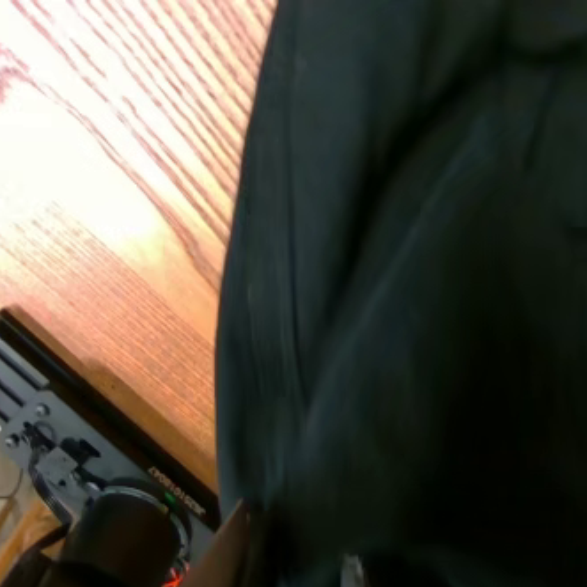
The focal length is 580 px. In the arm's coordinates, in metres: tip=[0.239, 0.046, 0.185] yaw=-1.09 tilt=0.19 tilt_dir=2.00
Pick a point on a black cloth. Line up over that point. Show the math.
Black cloth: pixel (552, 176)
Going straight down, the gripper lands at: (380, 241)
Error right in the image ≈ 0.066 m
Error up in the image ≈ 0.025 m
Image right, in the arm's axes = (cos(yaw), sin(yaw)) = (cos(-1.09), sin(-1.09)) = (0.462, -0.887)
Image up, in the arm's axes = (-sin(yaw), cos(yaw)) = (0.887, 0.462)
Move = error right × image right + error up × image up = 0.066 × (0.462, -0.887) + 0.025 × (0.887, 0.462) = (0.053, -0.047) m
New position = tip + move = (0.239, 0.046) + (0.053, -0.047) = (0.292, -0.001) m
Length of the move = √(0.053² + (-0.047)²) = 0.071 m
Lined up to begin with (within 0.02 m)? 0.071 ≥ 0.02, so no
